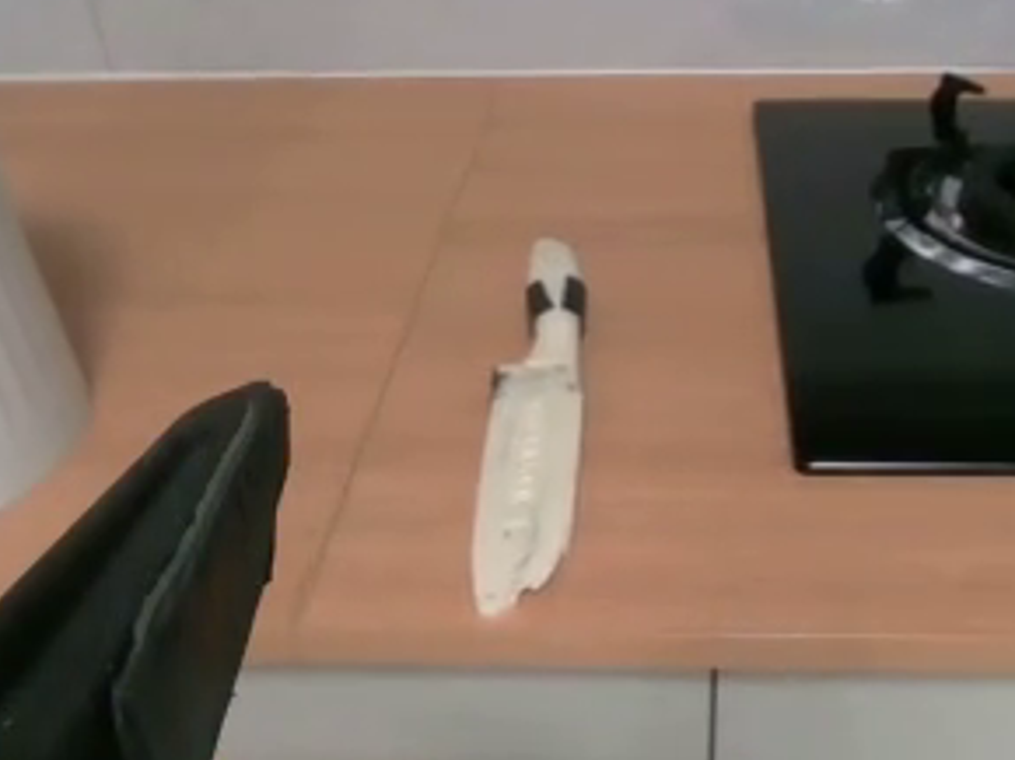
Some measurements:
Prompt: Jaw opening for the white knife at (533, 436)?
Response: ~3.7cm

